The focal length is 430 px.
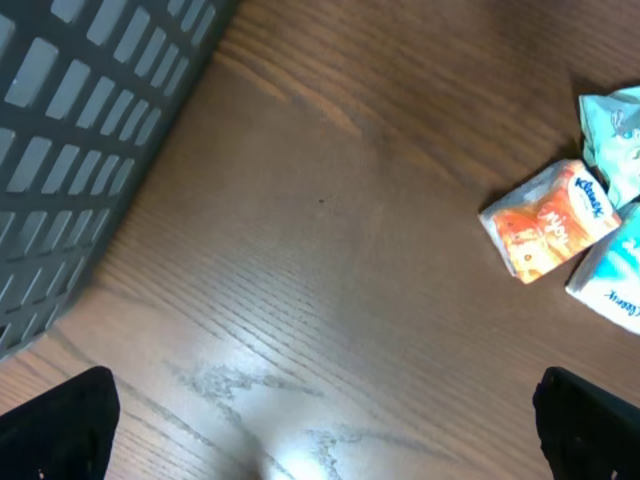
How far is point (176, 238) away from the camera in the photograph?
322 mm

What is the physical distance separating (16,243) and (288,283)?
16.9cm

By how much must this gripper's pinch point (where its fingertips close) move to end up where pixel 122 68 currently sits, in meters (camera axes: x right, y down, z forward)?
(-0.096, -0.117, 0.115)

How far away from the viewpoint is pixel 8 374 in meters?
0.33

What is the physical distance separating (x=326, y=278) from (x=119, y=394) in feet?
0.60

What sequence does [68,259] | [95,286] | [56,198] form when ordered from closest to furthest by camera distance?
[56,198], [68,259], [95,286]

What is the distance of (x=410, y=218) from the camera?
31.1 centimetres

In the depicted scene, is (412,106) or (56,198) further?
(412,106)

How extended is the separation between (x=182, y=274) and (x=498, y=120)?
0.25 meters

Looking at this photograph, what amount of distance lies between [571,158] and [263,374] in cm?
27.0

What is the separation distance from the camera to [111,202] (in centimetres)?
27.8

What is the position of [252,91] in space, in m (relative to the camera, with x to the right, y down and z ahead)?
(-0.049, -0.108, 0.316)

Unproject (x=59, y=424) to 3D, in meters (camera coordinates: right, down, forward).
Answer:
(-0.046, 0.033, 0.076)

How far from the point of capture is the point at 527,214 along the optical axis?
0.27 meters

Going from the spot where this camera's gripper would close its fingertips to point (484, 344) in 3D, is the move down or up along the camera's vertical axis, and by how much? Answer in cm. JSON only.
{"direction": "down", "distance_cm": 4.1}

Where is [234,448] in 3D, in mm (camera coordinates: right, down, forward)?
(-65, 157, 324)

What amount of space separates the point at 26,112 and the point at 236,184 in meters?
0.16

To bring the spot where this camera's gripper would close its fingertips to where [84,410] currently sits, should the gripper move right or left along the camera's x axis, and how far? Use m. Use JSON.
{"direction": "left", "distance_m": 0.045}

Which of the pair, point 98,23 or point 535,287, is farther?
point 535,287

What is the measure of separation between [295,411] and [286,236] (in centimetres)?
13.0

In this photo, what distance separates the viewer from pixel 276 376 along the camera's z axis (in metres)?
0.32

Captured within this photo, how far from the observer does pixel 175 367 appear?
0.33 metres

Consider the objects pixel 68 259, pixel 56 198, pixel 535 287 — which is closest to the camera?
pixel 56 198

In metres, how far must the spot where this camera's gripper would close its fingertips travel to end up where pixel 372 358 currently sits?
0.23

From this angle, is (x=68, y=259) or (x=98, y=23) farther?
(x=68, y=259)

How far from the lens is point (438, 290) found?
31.1 cm

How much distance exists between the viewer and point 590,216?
0.27 meters
